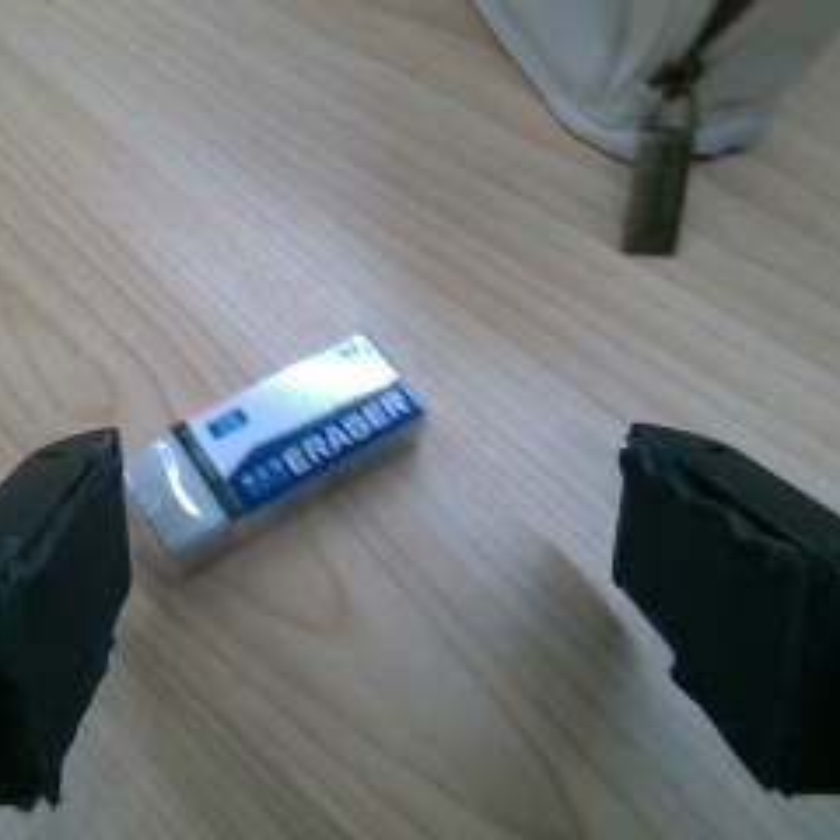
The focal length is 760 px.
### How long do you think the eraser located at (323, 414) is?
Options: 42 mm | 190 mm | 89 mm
42 mm

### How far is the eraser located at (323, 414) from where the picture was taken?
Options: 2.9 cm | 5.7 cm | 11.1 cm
11.1 cm

